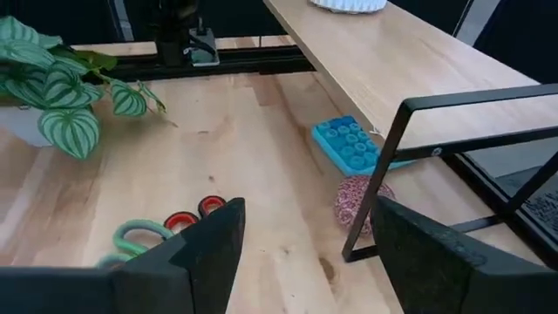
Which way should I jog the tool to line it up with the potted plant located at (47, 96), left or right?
left
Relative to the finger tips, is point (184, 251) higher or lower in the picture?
lower
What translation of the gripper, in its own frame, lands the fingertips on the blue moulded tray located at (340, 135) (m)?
0.07 to the right, 0.05 down and 0.28 forward
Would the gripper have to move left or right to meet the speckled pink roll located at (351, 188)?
right
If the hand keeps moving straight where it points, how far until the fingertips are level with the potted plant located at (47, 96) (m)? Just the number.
0.21
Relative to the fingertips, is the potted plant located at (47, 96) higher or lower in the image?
higher
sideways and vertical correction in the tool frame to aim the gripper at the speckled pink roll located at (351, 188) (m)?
0.06 to the right and 0.08 down
